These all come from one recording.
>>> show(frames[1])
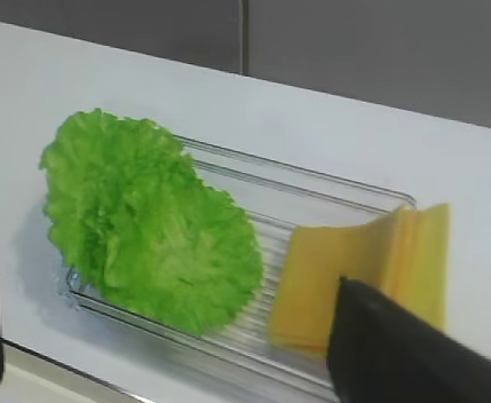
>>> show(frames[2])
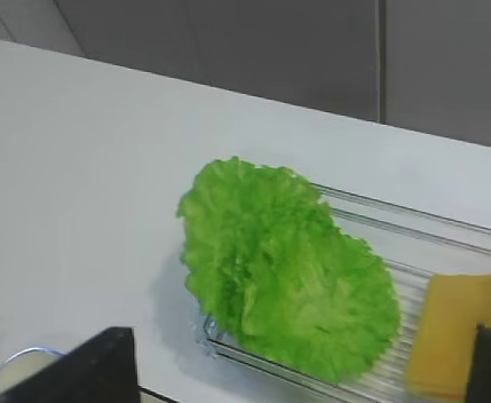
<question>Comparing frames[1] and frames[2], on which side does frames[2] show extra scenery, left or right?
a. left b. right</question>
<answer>a</answer>
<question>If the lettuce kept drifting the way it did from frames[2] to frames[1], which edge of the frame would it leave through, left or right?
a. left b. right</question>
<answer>a</answer>
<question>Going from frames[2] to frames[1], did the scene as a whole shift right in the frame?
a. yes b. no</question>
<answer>b</answer>
